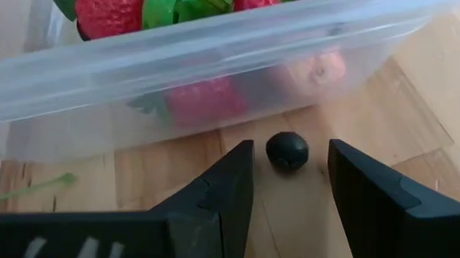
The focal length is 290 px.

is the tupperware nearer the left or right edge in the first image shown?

right

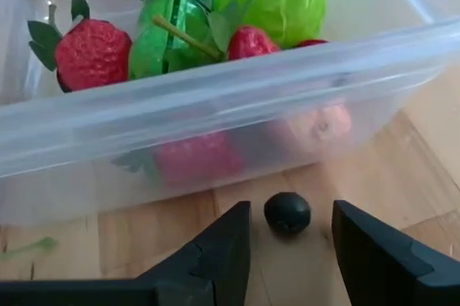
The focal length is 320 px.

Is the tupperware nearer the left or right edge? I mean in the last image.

right

